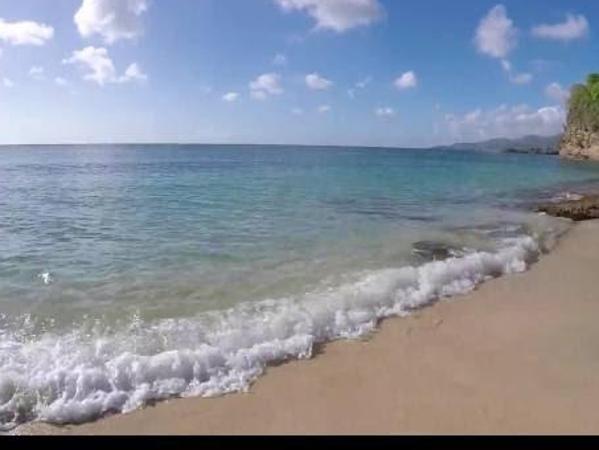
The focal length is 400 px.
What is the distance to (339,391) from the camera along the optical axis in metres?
4.26

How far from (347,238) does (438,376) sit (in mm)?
6887

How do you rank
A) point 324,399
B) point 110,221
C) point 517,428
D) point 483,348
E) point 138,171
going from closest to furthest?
1. point 517,428
2. point 324,399
3. point 483,348
4. point 110,221
5. point 138,171

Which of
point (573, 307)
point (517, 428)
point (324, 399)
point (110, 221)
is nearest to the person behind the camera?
point (517, 428)

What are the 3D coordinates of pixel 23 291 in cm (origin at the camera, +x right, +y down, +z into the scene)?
(-465, 110, 750)

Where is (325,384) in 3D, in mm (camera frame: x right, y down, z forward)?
(310, 1713, 4418)

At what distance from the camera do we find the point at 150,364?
15.4 feet

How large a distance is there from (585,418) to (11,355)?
6.16 m

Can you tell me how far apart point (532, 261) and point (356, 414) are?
691 cm

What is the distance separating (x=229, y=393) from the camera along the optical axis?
4.36 metres

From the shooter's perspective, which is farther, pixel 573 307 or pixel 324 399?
pixel 573 307

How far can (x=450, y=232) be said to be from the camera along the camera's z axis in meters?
11.8

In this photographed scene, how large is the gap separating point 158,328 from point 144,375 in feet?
4.21

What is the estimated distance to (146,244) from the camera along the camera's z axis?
421 inches

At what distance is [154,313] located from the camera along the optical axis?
6427mm

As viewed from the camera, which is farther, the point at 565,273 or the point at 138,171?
the point at 138,171

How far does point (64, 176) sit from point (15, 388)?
127 feet

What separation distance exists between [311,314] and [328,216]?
915cm

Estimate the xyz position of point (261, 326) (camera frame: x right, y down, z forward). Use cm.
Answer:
(-49, 137, 566)

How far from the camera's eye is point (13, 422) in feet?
13.5

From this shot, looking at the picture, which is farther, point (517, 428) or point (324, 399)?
point (324, 399)

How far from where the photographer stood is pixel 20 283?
794 cm

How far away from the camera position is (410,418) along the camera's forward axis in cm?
372
